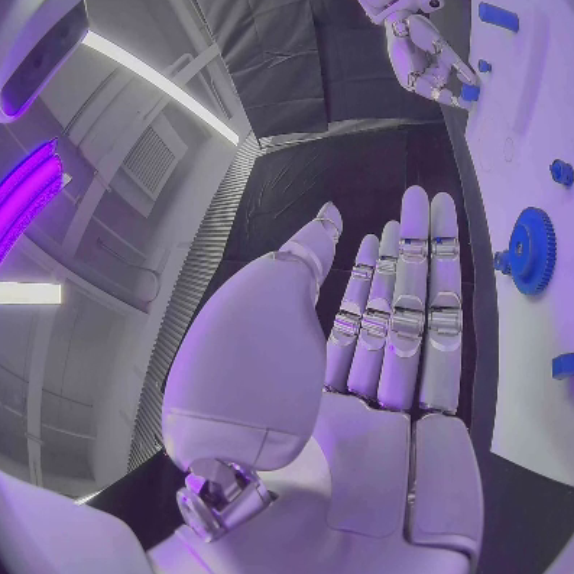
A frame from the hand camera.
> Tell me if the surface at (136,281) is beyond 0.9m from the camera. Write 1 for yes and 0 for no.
1
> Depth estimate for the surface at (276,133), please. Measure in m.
The surface at (276,133) lies at roughly 1.200m from the camera.
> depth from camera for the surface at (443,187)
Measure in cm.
From the viewpoint of this photo, the surface at (443,187) is 60.5cm away.
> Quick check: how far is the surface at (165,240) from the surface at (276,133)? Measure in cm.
distance from the surface at (165,240) to the surface at (276,133) is roughly 118.4cm
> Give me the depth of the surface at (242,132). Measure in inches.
Looking through the camera, the surface at (242,132) is about 70.6in away.
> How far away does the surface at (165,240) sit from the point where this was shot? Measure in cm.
From the lens, the surface at (165,240) is about 156.2cm away.
